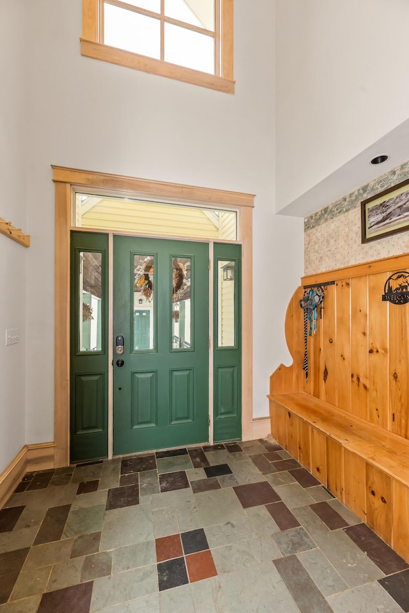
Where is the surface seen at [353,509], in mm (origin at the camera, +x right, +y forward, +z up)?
(997, 1856, -1362)

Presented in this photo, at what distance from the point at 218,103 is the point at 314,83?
97 cm

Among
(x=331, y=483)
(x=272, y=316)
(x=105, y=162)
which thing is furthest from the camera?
(x=272, y=316)

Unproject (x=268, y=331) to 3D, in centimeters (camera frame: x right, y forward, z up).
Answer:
(69, 299, -27)

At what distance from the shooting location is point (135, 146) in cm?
259

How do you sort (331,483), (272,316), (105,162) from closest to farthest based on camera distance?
(331,483) → (105,162) → (272,316)

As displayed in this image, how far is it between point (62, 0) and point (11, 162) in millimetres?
1636

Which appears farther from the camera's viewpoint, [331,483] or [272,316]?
[272,316]

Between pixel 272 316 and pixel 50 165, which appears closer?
pixel 50 165

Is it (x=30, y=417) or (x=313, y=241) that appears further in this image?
(x=313, y=241)

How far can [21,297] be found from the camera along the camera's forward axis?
2.25 metres

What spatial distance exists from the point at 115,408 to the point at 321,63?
11.2 feet

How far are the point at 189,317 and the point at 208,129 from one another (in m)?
1.92

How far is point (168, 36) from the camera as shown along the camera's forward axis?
283 centimetres

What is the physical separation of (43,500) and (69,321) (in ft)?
4.37

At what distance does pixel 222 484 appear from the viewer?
214 cm

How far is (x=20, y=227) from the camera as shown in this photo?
2229 mm

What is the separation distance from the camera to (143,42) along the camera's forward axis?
2730 mm

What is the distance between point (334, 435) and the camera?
204 cm

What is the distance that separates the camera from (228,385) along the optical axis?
9.42 ft

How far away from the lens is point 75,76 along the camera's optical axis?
2.44 m

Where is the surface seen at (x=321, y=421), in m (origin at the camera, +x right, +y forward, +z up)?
(0.98, 2.32, -0.96)

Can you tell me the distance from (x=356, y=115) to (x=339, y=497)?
8.76 ft
